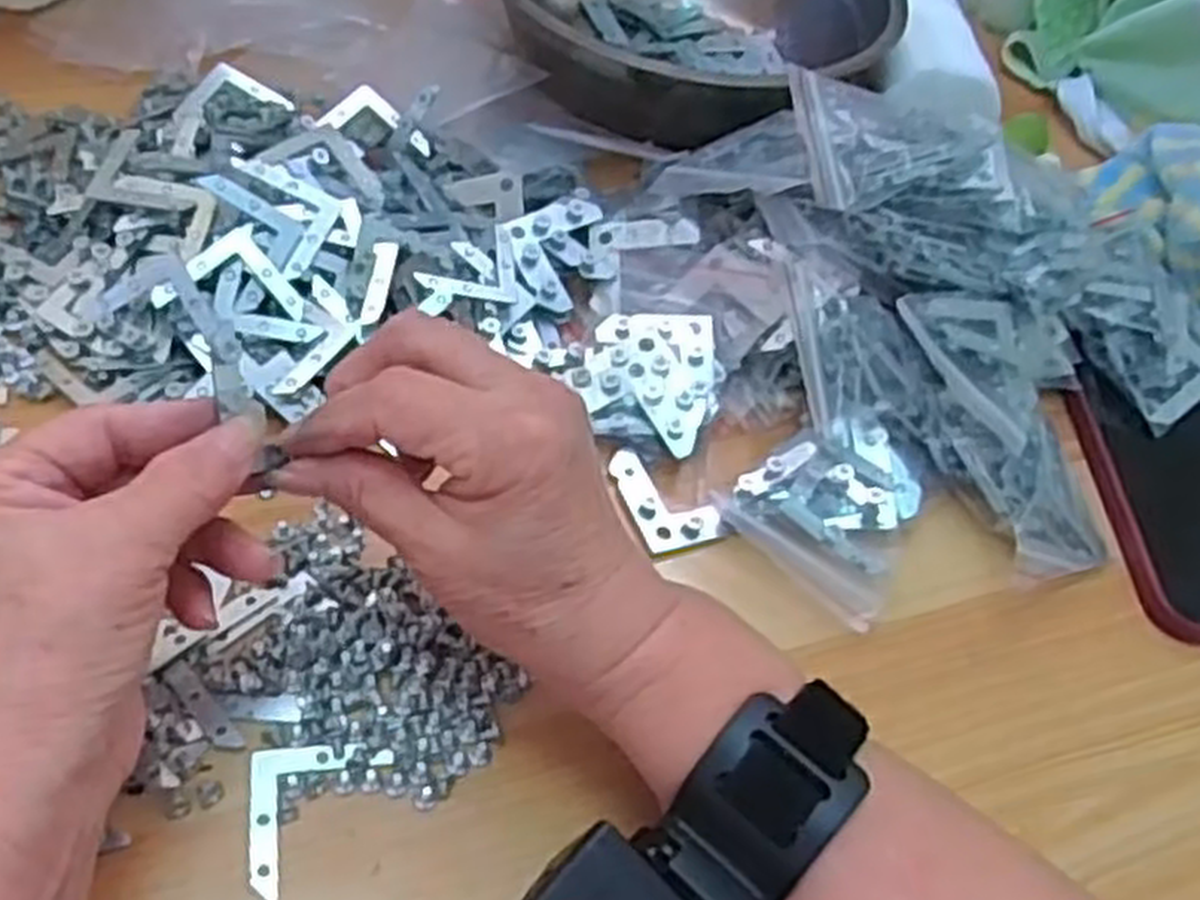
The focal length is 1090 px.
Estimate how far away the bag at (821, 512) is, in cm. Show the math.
Edges: (736, 480), (883, 603)
Physical span ≈ 7.0 cm
Apparent span = √((883 − 736)² + (603 − 480)²) = 192 px
Distance = focal length × physical span ÷ apparent span = 1090 × 7.0 ÷ 192 = 39.7 cm
